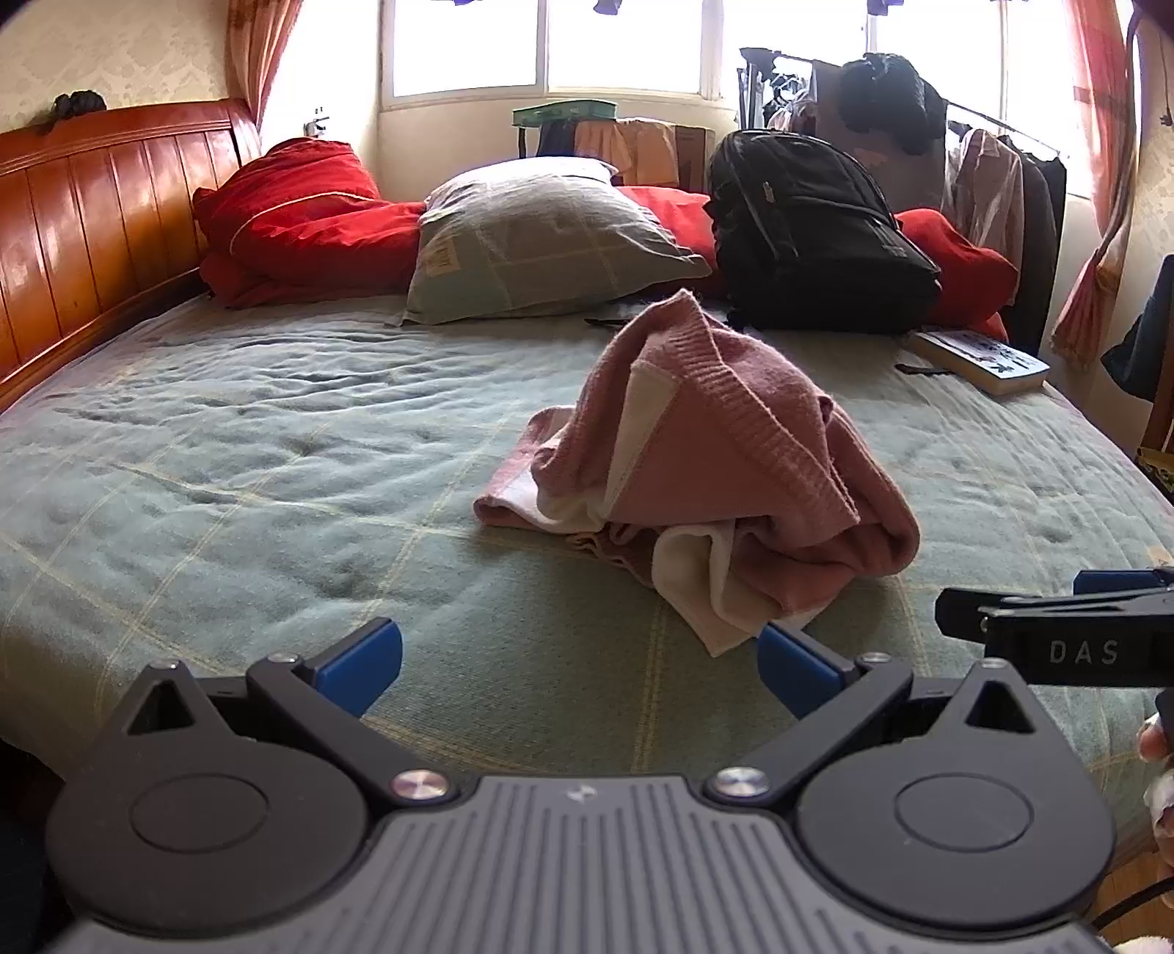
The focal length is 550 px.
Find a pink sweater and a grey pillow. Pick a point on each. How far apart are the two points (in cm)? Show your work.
Pink sweater: pixel (703, 465), depth: about 26.0 cm
Grey pillow: pixel (515, 243), depth: about 74.9 cm
Offset across the image: about 39.1 cm
Depth offset = 74.9 - 26.0 = 48.9 cm
Straight-line distance = sqrt(offset across the image^2 + depth offset^2) = sqrt(39.1^2 + 48.9^2) = 62.6 cm
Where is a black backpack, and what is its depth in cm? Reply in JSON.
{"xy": [813, 249], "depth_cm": 63.4}
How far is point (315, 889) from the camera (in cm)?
3.9
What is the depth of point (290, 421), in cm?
47.5
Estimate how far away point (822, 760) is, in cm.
6.5
